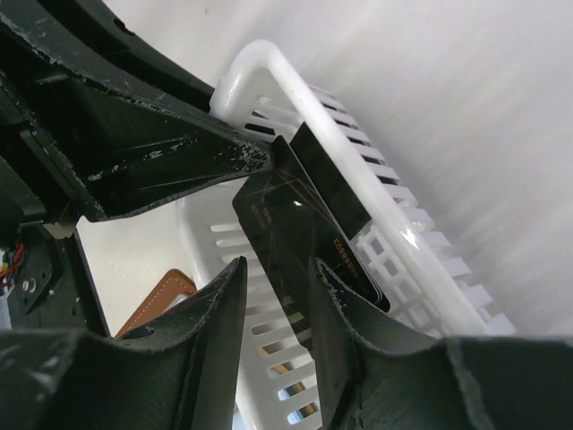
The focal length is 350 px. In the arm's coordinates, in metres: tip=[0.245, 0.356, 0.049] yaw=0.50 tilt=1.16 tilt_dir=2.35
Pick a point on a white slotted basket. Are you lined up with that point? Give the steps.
White slotted basket: pixel (295, 90)
Where the gripper would land if it went straight down: (290, 267)
Gap right in the picture ≈ 0.031 m
Gap up in the picture ≈ 0.054 m
Picture right, in the arm's axes = (cos(yaw), sin(yaw)) = (cos(0.50), sin(0.50)) = (0.878, 0.479)
Picture up, in the arm's axes = (-sin(yaw), cos(yaw)) = (-0.479, 0.878)
Move = gap right · picture right + gap up · picture up = 0.031 · (0.878, 0.479) + 0.054 · (-0.479, 0.878) = (0.001, 0.062) m
Target = tip + move = (0.245, 0.356) + (0.001, 0.062) = (0.246, 0.418) m
Distance to move = √(0.001² + 0.062²) = 0.062 m
Lined up (within 0.02 m)? 0.062 ≥ 0.02, so no
